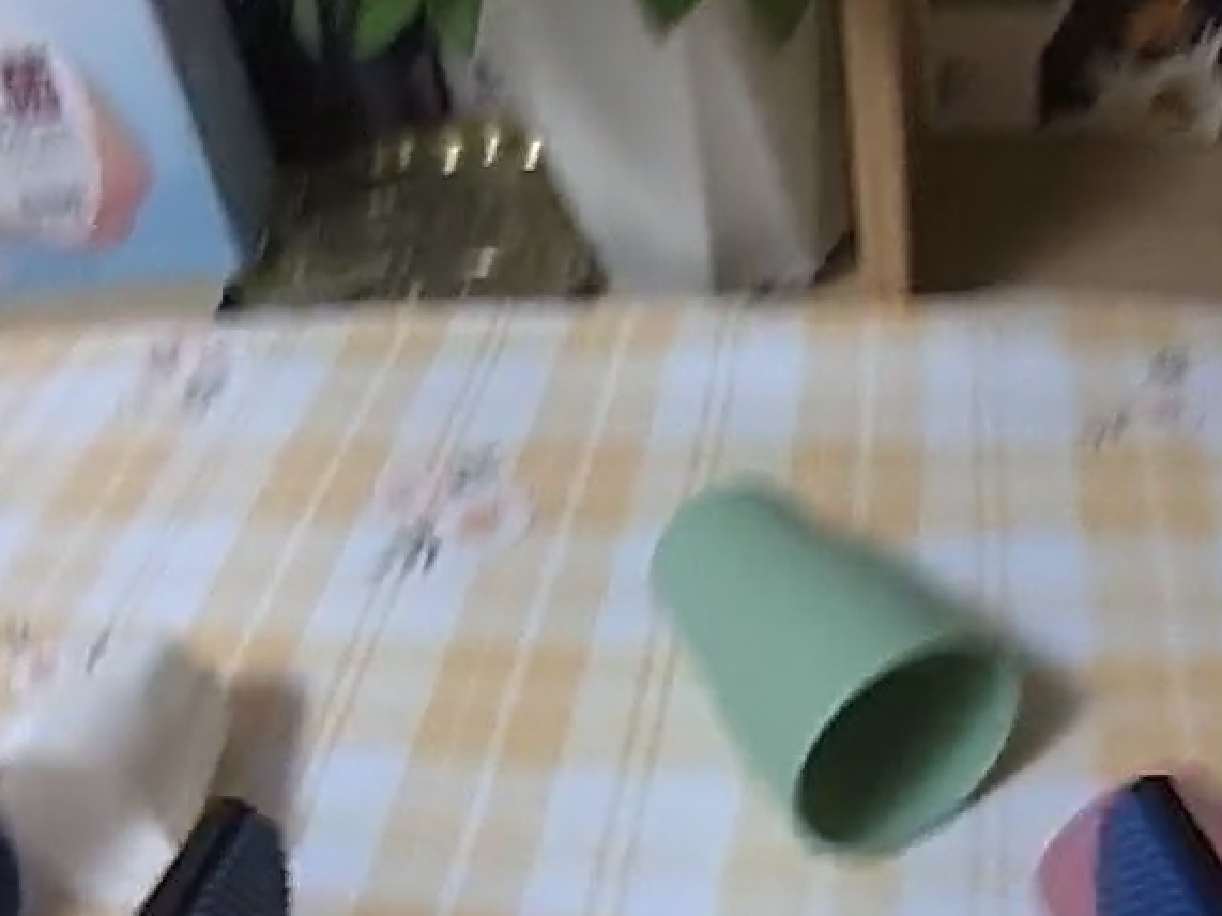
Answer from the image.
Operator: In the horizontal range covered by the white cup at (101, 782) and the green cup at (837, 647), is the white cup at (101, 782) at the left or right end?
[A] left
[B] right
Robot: A
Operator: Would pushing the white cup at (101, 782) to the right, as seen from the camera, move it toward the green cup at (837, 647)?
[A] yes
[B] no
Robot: A
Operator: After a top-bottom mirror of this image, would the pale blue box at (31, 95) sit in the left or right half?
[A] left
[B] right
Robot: A
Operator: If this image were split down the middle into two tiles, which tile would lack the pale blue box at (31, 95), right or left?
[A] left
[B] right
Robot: B
